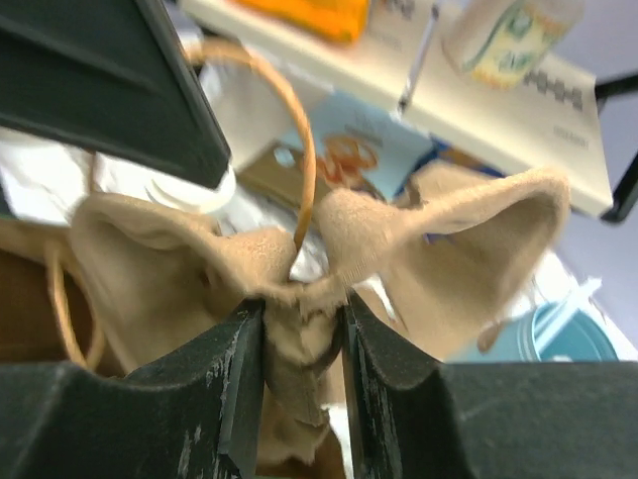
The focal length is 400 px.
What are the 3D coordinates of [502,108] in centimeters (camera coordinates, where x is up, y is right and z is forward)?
(14.0, 19.6, 42.1)

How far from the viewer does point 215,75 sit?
64.4 cm

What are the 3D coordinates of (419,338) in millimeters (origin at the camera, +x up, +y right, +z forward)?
(-44, 45, 176)

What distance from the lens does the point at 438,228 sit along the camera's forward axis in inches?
4.73

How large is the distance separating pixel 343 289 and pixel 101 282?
0.308ft

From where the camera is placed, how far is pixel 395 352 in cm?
8.4

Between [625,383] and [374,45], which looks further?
[374,45]

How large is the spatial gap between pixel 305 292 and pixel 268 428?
2.28 inches

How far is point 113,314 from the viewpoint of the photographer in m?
0.155

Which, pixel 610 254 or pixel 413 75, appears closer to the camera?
pixel 413 75

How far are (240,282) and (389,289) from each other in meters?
0.074

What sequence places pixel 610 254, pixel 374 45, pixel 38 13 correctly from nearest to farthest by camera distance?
pixel 38 13 → pixel 374 45 → pixel 610 254

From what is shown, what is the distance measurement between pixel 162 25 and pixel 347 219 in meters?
0.077

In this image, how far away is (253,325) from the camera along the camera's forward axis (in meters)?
0.110

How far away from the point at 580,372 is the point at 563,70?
616mm

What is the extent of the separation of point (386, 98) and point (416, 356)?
1.107 feet

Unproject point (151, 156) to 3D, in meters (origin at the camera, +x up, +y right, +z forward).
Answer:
(0.026, -0.052, 0.123)

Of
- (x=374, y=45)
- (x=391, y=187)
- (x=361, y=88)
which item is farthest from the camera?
(x=391, y=187)

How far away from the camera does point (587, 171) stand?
0.406m

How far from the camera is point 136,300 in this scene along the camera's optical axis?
158 mm

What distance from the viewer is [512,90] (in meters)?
0.449

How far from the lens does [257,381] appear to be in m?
0.115
